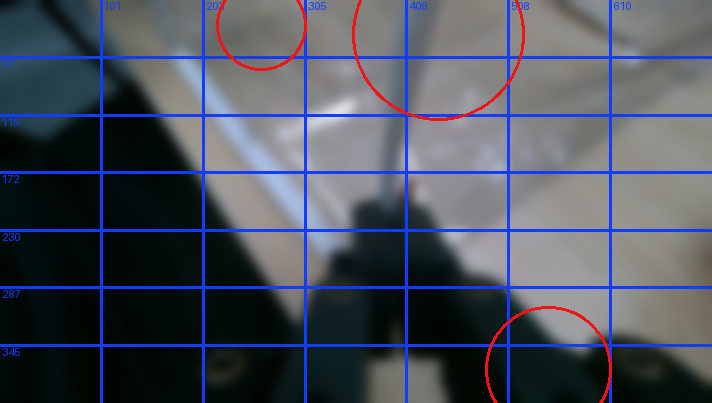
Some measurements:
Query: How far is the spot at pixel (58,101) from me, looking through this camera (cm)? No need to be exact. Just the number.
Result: 114
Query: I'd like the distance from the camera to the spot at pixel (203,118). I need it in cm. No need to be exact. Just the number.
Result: 20
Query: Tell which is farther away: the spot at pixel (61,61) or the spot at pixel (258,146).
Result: spot at pixel (61,61)
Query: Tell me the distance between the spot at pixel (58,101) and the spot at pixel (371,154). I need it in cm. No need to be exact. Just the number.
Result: 136
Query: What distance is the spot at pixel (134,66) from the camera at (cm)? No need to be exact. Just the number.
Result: 22
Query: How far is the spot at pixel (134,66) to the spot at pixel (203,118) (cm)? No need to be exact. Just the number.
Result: 7
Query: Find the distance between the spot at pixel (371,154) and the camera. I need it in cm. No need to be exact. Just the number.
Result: 19
